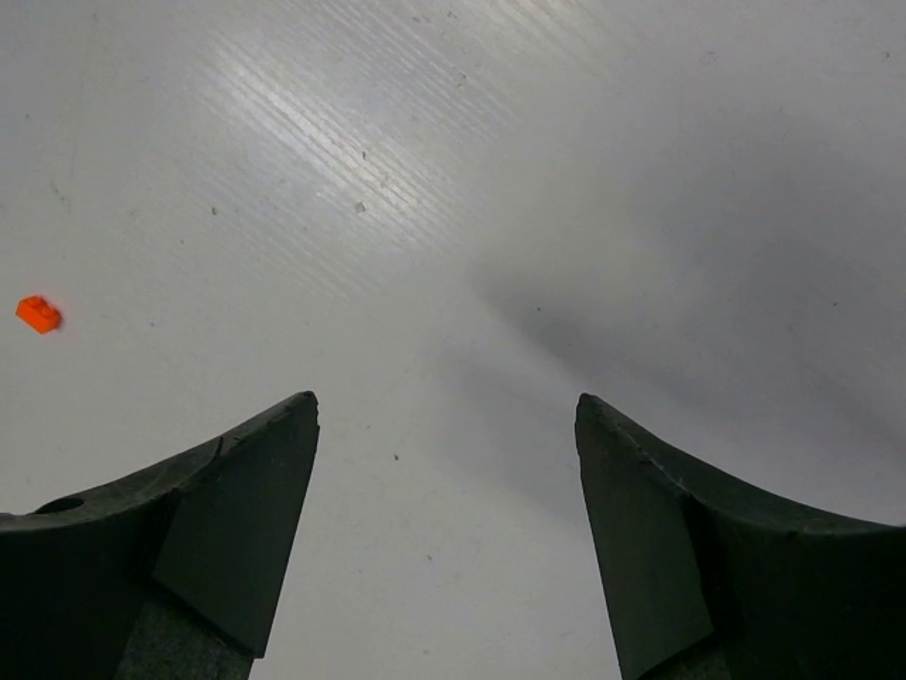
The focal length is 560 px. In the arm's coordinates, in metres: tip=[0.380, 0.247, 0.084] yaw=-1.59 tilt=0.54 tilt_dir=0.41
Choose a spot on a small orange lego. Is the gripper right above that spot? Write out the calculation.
Small orange lego: at (33, 310)
Going straight down, the gripper lands at: (496, 318)
Error right in the picture ~ -0.221 m
Error up in the picture ~ -0.012 m
Picture right, in the arm's axes = (cos(yaw), sin(yaw)) = (cos(-1.59), sin(-1.59)) = (-0.019, -1.000)
Picture up, in the arm's axes = (-sin(yaw), cos(yaw)) = (1.000, -0.019)
Move = error right * picture right + error up * picture up = -0.221 * (-0.019, -1.000) + (-0.012) * (1.000, -0.019) = (-0.008, 0.221) m
New position = tip + move = (0.380, 0.247) + (-0.008, 0.221) = (0.372, 0.468) m
Length of the move = sqrt((-0.008)**2 + 0.221**2) = 0.221 m
Lined up (within 0.02 m)? 0.221 >= 0.02, so no
